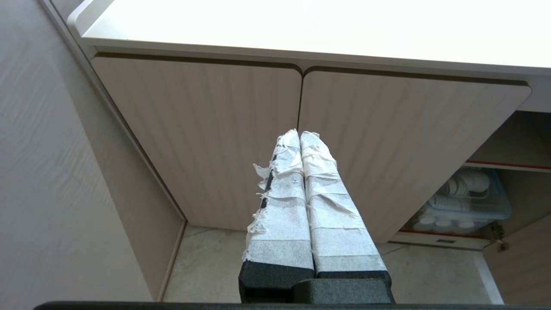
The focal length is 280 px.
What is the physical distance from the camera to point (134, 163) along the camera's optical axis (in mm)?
836

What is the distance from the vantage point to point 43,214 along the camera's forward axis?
544mm

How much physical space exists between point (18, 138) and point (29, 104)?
62 millimetres

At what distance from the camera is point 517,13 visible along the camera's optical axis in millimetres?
572

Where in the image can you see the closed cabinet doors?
(202, 138)

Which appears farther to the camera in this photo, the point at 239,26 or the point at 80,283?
the point at 80,283

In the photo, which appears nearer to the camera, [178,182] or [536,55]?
[536,55]

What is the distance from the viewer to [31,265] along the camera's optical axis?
20.86 inches

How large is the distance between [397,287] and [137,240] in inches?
39.93

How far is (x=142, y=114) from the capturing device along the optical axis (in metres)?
0.67

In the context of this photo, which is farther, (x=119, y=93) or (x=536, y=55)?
(x=119, y=93)

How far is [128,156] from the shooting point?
2.650 feet

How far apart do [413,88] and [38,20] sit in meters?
0.69

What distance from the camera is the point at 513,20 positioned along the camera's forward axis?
0.56 metres

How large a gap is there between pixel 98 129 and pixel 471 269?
1473 millimetres

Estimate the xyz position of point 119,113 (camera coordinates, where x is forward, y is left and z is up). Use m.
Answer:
(0.724, 0.406, 0.118)

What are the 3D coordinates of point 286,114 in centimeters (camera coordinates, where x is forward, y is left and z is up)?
(62.1, -2.2, 9.9)

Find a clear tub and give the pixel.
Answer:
(462, 203)

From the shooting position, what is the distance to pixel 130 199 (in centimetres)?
84.1
